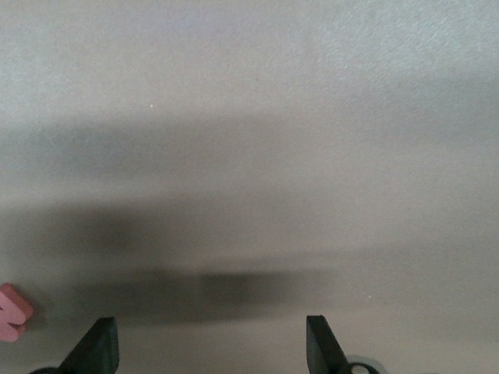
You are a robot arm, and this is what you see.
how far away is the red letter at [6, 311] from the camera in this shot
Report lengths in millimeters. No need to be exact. 211 mm
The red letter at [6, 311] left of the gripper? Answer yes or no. Yes
